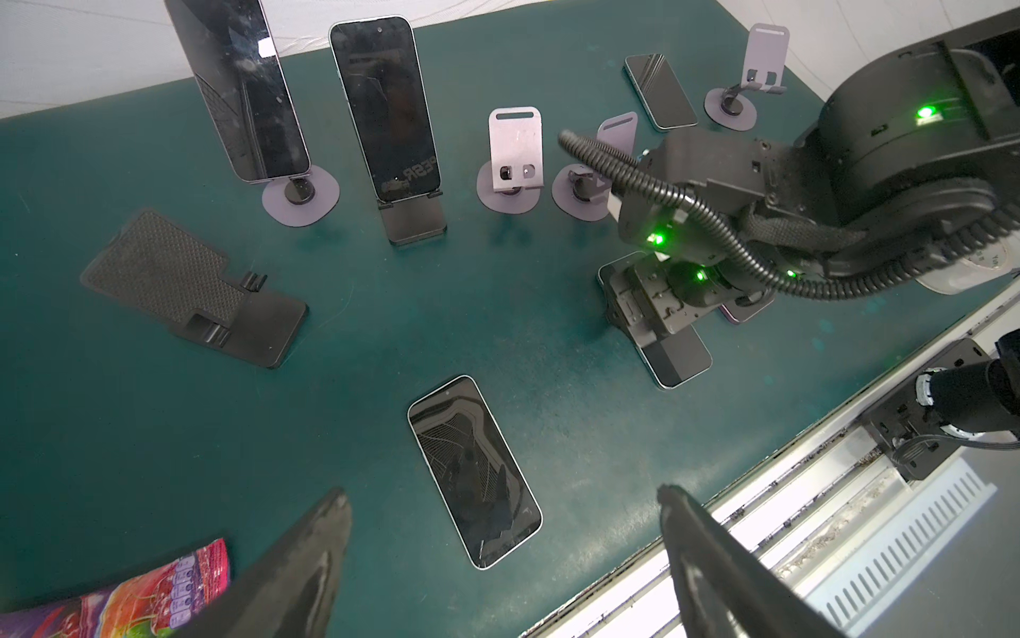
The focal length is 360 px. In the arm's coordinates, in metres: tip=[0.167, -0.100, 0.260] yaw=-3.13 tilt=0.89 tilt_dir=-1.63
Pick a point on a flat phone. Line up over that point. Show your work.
Flat phone: pixel (474, 469)
Going straight down, the gripper lands at: (477, 490)
Gap right in the image ≈ -0.003 m
Gap up in the image ≈ 0.016 m
Image right, in the arm's axes = (cos(yaw), sin(yaw)) = (cos(-3.13), sin(-3.13)) = (-1.000, -0.012)
Image up, in the arm's axes = (-sin(yaw), cos(yaw)) = (0.012, -1.000)
Move = gap right · image right + gap up · image up = -0.003 · (-1.000, -0.012) + 0.016 · (0.012, -1.000) = (0.003, -0.016) m
Target = tip + move = (0.167, -0.100) + (0.003, -0.016) = (0.170, -0.116) m
Distance to move = √(0.003² + (-0.016)²) = 0.016 m
Lined up before the move (within 0.02 m)? 0.016 < 0.02, so yes
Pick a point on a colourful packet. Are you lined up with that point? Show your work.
Colourful packet: pixel (138, 590)
Going straight down, the gripper lands at: (477, 490)
Gap right in the image ≈ -0.248 m
Gap up in the image ≈ -0.059 m
Image right, in the arm's axes = (cos(yaw), sin(yaw)) = (cos(-3.13), sin(-3.13)) = (-1.000, -0.012)
Image up, in the arm's axes = (-sin(yaw), cos(yaw)) = (0.012, -1.000)
Move = gap right · image right + gap up · image up = -0.248 · (-1.000, -0.012) + (-0.059) · (0.012, -1.000) = (0.247, 0.062) m
Target = tip + move = (0.167, -0.100) + (0.247, 0.062) = (0.414, -0.038) m
Distance to move = √(0.247² + 0.062²) = 0.255 m
Lined up (within 0.02 m)? 0.255 ≥ 0.02, so no
